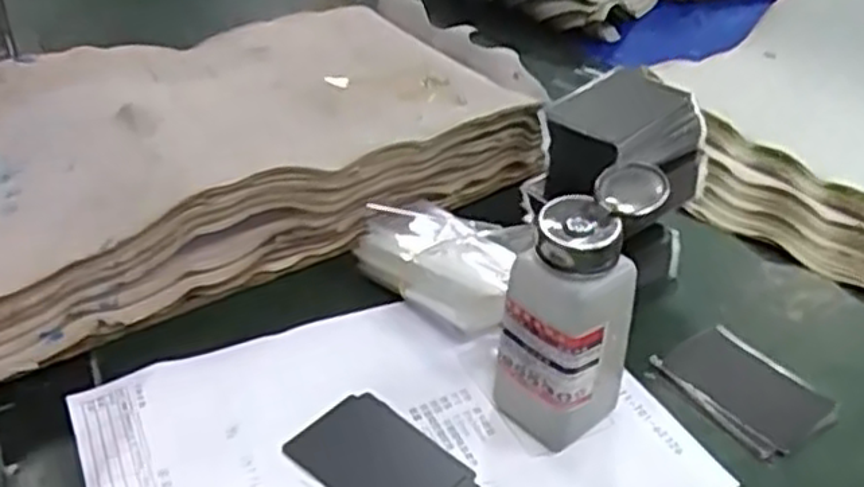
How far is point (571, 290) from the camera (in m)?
0.43
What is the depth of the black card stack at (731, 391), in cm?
50.6
